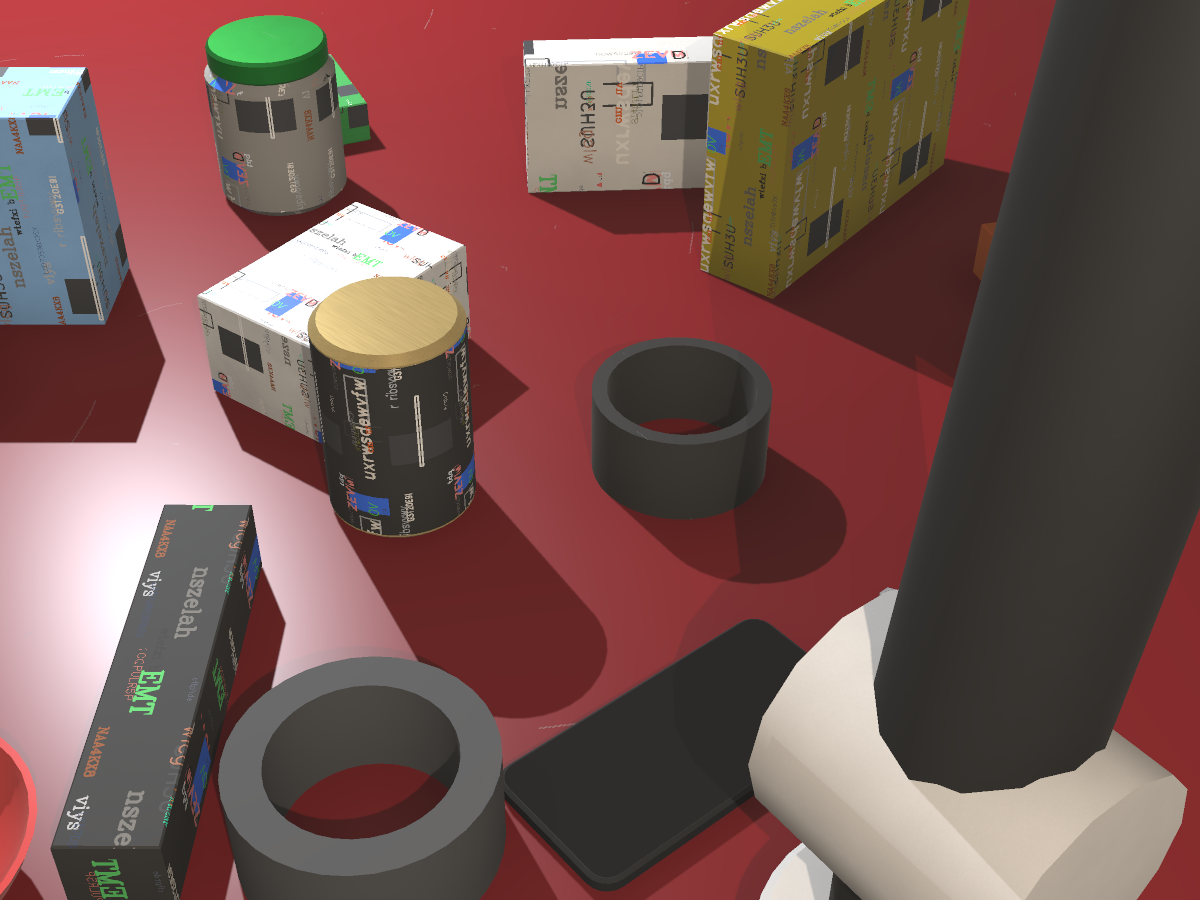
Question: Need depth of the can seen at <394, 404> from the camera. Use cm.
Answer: 72.0 centimeters

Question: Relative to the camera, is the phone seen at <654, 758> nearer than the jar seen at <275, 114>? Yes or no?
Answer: yes

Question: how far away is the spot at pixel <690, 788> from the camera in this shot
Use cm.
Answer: 64.4 centimeters

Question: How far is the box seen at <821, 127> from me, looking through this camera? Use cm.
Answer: 90.7 centimeters

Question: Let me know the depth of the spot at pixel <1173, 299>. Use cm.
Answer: 36.3 centimeters

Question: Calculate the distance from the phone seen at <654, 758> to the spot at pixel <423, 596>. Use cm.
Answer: 14.9 centimeters

